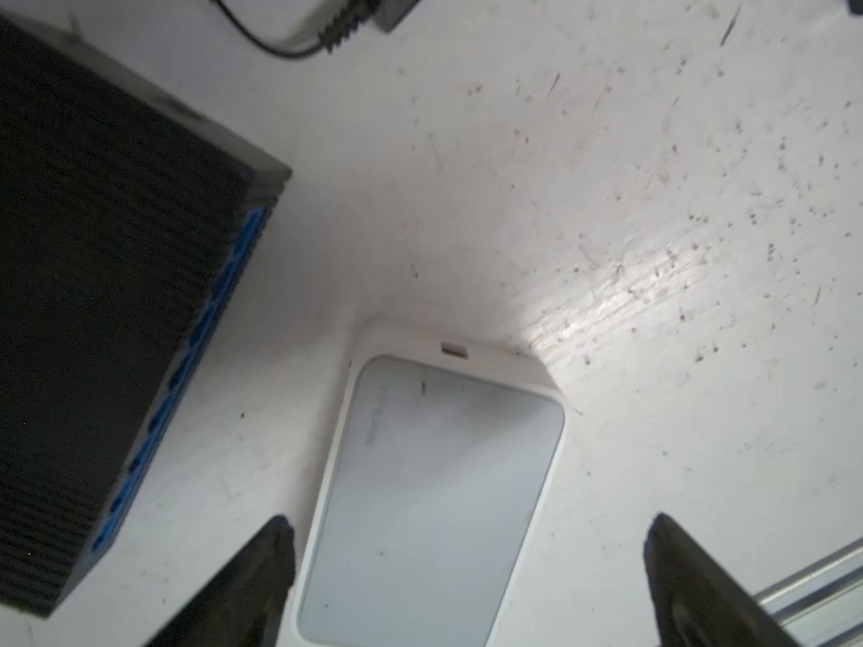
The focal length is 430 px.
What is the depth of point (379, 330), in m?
0.136
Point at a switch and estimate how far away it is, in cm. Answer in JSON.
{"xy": [41, 312], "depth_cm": 10.7}
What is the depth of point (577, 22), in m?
0.129
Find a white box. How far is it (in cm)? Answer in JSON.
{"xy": [427, 513], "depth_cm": 13.7}
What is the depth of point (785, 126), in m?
0.143
